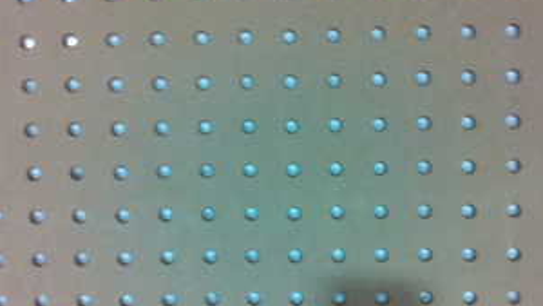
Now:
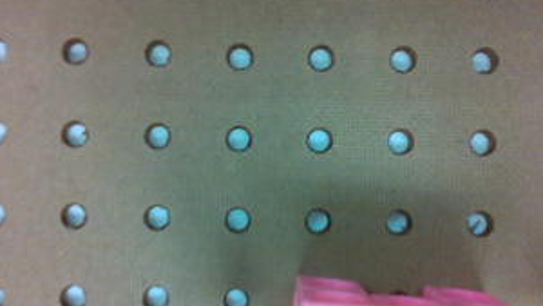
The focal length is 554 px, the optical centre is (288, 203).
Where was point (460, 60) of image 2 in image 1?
[412, 211]
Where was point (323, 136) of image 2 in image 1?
[339, 252]
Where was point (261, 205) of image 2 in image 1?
[309, 291]
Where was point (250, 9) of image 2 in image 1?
[300, 189]
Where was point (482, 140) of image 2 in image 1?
[425, 252]
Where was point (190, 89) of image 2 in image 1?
[270, 231]
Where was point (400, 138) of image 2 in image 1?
[382, 252]
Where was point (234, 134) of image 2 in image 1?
[293, 253]
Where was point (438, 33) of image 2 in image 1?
[400, 197]
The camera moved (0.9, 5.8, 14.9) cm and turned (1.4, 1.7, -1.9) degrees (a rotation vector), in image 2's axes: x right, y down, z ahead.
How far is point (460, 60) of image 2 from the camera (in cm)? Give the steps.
In image 1: (412, 211)
Lens distortion: small
Without the rotation = (412, 211) rotated by (-1.4, -1.7, 1.9) degrees = (394, 228)
Shift in y = 228 − 60 = 168 px
Pixels from centre = 228 − 203 = 25 px
Depth = (focal length × move down − pixels from centre × move ahead) ÷ shift = (554 × 5.8 − 25 × 14.9) ÷ 168 = (3213.2 − 372.5) ÷ 168 = 2840.7 ÷ 168 = 16.9 cm
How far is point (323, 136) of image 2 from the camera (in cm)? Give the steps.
In image 1: (339, 252)
Lens distortion: small
Without the rotation = (339, 252) rotated by (-1.4, -1.7, 1.9) degrees = (321, 267)
Shift in y = 267 − 136 = 131 px
Pixels from centre = 267 − 203 = 64 px
Depth = (focal length × move down − pixels from centre × move ahead) ÷ shift = (554 × 5.8 − 64 × 14.9) ÷ 131 = (3213.2 − 953.6) ÷ 131 = 2259.6 ÷ 131 = 17.2 cm
